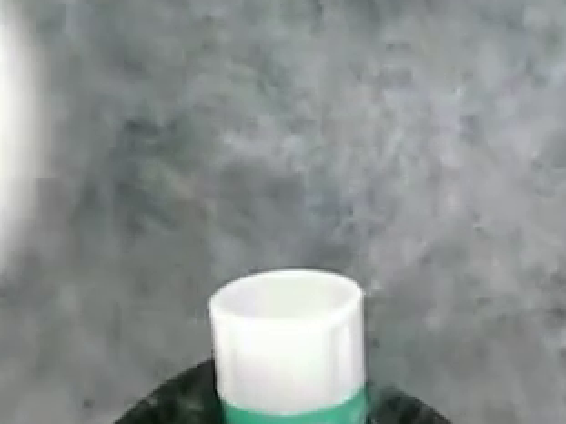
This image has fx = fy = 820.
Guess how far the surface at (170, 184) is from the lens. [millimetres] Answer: The camera is 128 mm from the surface at (170, 184).
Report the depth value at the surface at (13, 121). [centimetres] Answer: Maybe 12.8 cm.
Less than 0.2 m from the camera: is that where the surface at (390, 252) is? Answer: yes
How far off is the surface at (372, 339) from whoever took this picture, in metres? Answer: 0.131 m or so.
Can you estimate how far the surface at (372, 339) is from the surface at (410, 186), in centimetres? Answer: Roughly 2.6 cm.
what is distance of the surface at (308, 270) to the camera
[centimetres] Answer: Depth: 12.9 cm.
